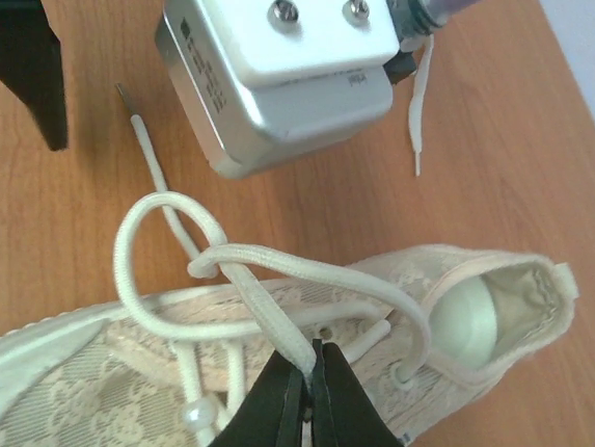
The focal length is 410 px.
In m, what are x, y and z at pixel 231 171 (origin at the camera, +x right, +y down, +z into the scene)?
(-0.016, -0.013, 0.101)

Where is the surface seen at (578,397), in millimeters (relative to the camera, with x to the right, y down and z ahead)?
(195, 121, 278)

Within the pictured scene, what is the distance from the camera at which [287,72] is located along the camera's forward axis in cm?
7.9

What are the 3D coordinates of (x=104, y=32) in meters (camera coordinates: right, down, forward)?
(-0.100, -0.098, 0.208)

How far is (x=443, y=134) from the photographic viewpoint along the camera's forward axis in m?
0.308

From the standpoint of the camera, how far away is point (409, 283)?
15.7 cm

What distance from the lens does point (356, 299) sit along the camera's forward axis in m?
0.147

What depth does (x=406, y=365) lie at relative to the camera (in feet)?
0.411

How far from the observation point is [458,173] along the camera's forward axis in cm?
30.0

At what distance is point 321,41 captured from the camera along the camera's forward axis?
3.21 inches

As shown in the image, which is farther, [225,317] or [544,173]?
[544,173]

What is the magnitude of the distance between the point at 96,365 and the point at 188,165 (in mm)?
111

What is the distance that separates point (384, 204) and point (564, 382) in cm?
17.9

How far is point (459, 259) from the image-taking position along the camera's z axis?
0.170m

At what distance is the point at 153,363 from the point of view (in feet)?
0.399

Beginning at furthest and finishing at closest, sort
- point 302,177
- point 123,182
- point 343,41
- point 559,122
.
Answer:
1. point 559,122
2. point 302,177
3. point 123,182
4. point 343,41

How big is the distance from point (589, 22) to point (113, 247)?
53.8 centimetres

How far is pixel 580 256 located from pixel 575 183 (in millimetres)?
78

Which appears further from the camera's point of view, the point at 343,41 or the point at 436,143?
the point at 436,143

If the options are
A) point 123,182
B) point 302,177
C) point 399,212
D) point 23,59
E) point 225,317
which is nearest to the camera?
point 23,59

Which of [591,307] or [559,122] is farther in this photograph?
[559,122]

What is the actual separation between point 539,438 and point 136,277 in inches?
10.11
